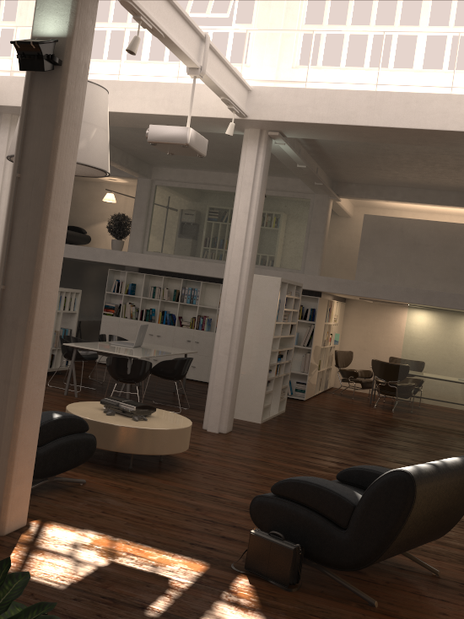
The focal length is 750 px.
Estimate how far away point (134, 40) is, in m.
7.738
